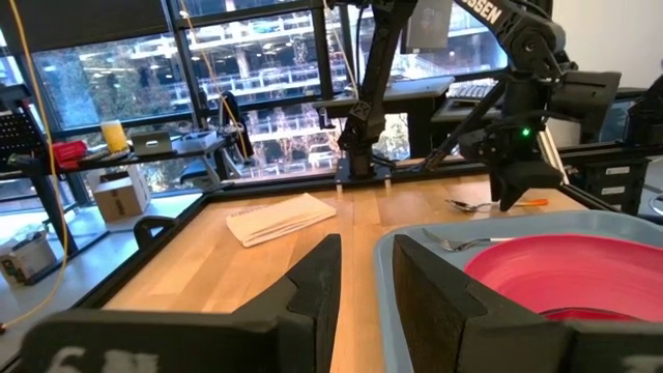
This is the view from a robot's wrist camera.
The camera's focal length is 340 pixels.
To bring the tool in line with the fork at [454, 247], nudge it right.
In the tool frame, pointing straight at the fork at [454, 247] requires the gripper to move down.
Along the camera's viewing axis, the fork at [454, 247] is 0.482 meters out.
